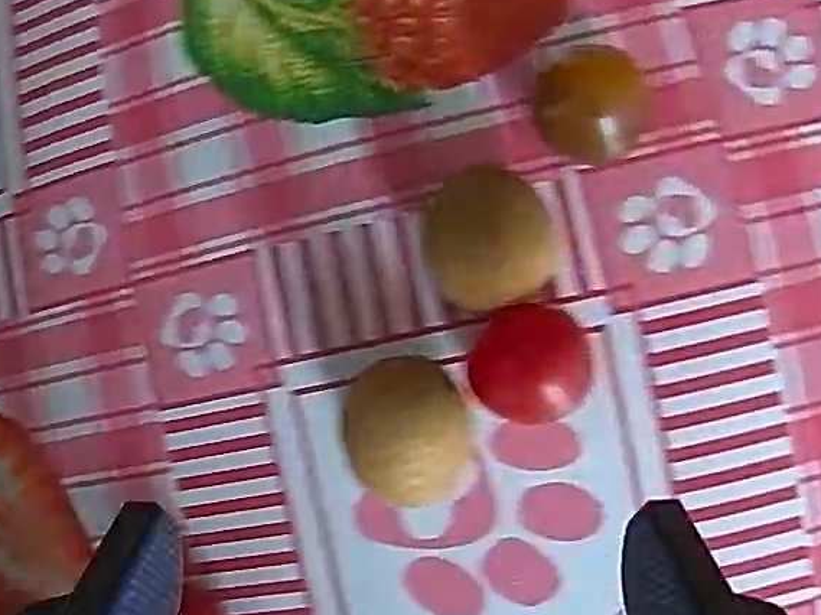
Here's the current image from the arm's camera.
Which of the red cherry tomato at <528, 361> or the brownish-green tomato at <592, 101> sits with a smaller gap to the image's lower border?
the red cherry tomato
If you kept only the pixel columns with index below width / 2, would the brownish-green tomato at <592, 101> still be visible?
no
